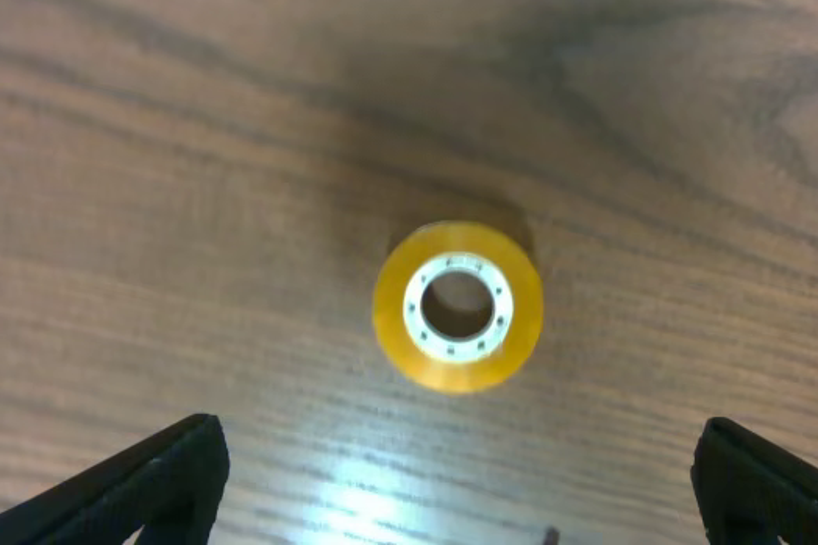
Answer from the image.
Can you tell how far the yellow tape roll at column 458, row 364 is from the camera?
Around 16.5 cm.
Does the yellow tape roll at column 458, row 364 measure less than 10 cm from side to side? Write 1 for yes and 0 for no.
1
